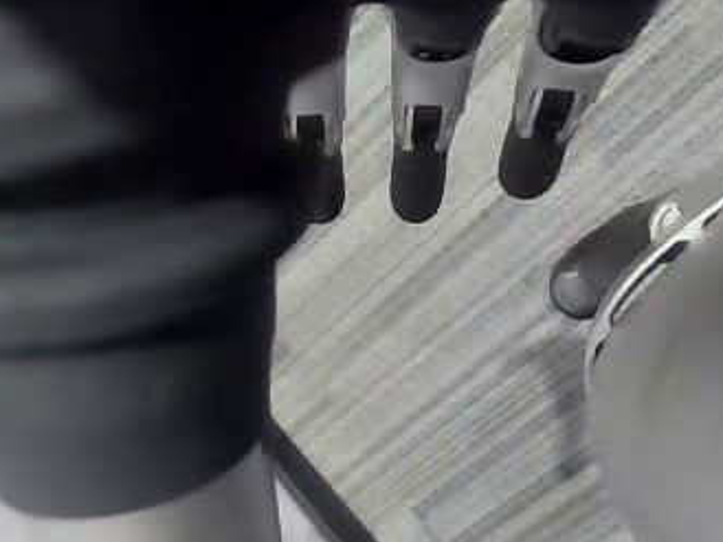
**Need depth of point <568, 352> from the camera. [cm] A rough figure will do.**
I'd say 62 cm.

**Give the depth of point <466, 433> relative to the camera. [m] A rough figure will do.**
It's 0.65 m away.

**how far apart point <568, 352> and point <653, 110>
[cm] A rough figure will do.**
I'd say 22 cm.

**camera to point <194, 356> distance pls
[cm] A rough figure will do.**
I'd say 6 cm.

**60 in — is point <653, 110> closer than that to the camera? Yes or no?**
Yes

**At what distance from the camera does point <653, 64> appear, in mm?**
Looks like 619 mm.

